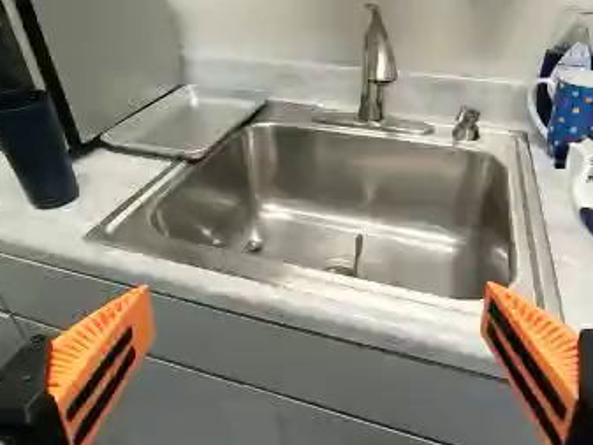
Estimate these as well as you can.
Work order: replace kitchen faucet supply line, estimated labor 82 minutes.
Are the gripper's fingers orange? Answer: Yes, both of the gripper's fingers are orange.
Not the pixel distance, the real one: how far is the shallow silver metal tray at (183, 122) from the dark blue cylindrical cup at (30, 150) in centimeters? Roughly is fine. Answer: about 36 cm
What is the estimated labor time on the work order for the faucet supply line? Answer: The estimated labor time is 82 minutes.
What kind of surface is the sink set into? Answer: It is set into a pale, marbled countertop.
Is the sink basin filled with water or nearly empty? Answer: Nearly empty
